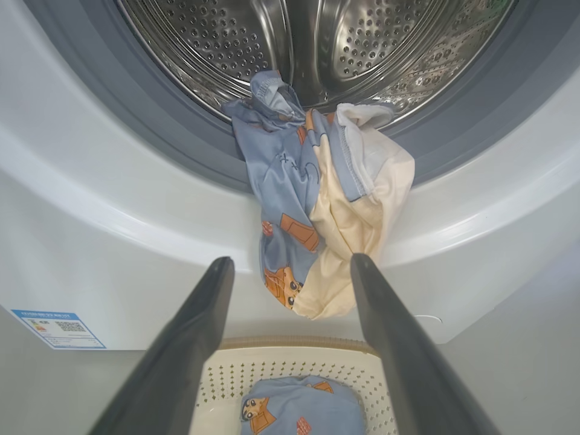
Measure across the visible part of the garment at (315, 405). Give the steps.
Real span: about 14.1 cm
Edges: (242, 405), (359, 405)
Apparent span = 359 - 242 = 117 px
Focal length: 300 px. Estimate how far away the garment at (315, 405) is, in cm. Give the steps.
Depth = focal length * real span / apparent span = 300 * 14.1 / 117 = 36.2 cm
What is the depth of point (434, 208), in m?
0.261
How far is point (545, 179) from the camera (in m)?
0.235
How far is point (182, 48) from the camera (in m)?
0.461
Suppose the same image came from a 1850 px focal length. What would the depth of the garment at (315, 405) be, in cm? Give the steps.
Depth = focal length * real span / apparent span = 1850 * 14.1 / 117 = 222.9 cm
